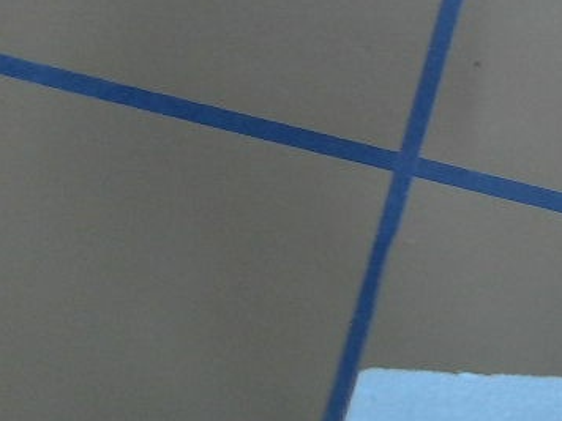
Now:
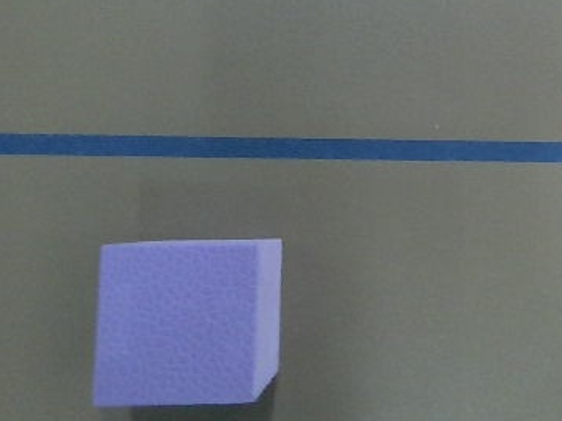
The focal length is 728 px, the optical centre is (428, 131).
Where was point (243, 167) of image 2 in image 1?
out of view
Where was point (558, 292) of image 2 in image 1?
out of view
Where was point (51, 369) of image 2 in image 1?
out of view
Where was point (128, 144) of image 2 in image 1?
out of view
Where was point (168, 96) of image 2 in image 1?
out of view
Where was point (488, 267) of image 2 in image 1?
out of view
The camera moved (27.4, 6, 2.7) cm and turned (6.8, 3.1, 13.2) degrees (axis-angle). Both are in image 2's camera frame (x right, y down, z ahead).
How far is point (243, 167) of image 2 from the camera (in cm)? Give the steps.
In image 1: out of view, so can't triangulate
Depth by eye ≈ 34.7 cm
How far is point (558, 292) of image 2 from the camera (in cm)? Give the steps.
In image 1: out of view, so can't triangulate
Depth by eye ≈ 35.2 cm
